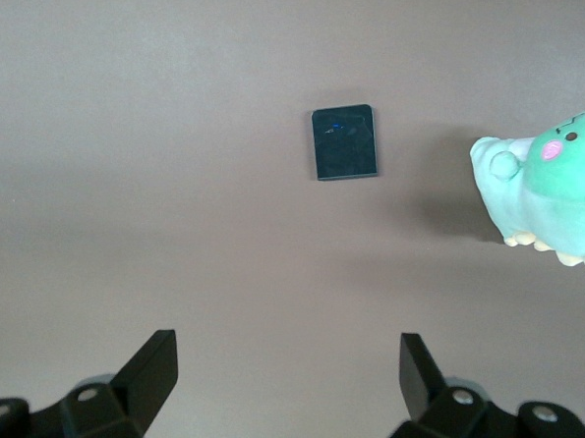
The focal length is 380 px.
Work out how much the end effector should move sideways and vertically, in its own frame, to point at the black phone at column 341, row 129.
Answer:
4.3 centimeters to the right and 11.4 centimeters up
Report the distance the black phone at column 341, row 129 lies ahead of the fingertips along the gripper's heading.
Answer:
30.4 centimeters
